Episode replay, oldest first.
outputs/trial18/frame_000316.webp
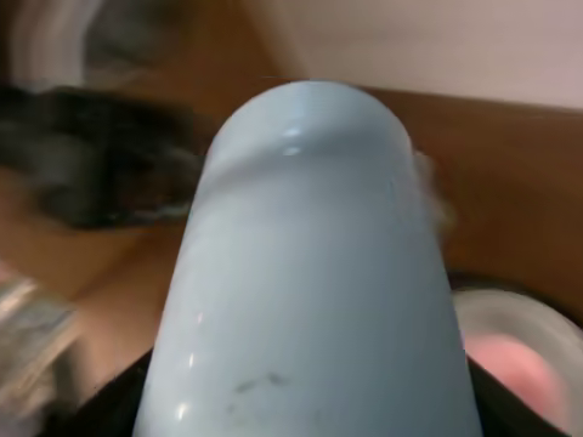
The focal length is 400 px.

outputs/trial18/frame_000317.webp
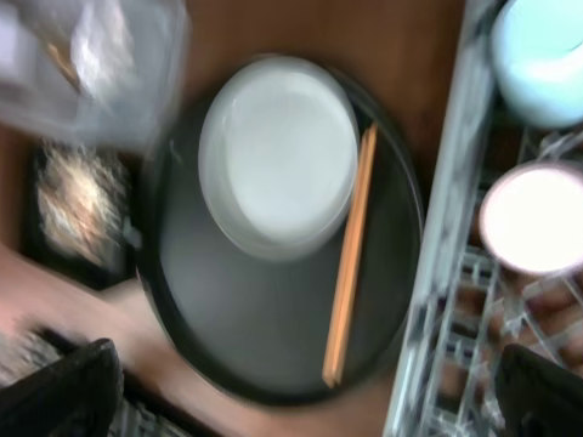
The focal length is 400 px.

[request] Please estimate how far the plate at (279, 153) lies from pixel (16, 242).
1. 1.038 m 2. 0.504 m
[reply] 2
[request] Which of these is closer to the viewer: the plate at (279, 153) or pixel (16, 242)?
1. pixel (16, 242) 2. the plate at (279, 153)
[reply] 2
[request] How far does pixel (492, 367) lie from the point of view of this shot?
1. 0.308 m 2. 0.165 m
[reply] 1
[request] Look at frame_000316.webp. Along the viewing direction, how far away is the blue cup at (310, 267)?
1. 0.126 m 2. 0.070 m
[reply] 2
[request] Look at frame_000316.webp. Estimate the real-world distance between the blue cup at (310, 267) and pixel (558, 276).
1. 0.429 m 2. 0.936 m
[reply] 1
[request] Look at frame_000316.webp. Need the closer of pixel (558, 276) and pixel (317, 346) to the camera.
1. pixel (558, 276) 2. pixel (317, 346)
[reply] 2
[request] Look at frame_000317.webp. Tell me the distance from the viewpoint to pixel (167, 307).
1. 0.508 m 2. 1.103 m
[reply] 1
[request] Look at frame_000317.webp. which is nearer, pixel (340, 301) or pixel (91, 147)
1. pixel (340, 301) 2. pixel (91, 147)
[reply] 1
